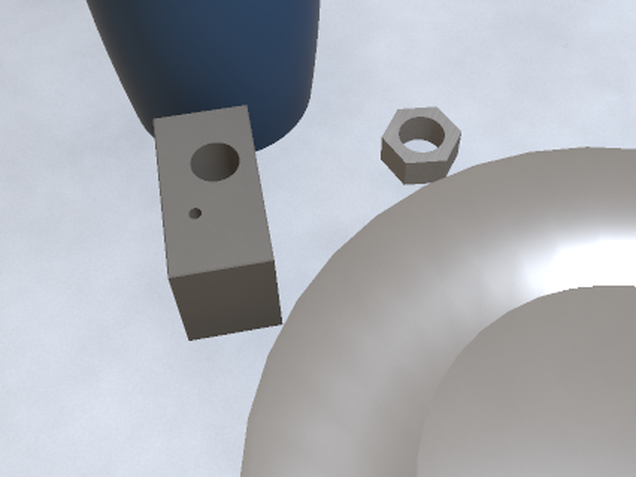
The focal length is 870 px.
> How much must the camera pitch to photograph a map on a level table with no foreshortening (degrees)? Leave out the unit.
33
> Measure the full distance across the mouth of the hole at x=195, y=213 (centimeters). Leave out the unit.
0.4
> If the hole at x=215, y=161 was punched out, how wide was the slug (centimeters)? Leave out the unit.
1.6
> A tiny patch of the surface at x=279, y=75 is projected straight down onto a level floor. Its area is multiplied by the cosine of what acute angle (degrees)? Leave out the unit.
86
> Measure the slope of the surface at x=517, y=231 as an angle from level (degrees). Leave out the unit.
8
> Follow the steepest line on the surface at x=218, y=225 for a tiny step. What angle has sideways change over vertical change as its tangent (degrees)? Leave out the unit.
90
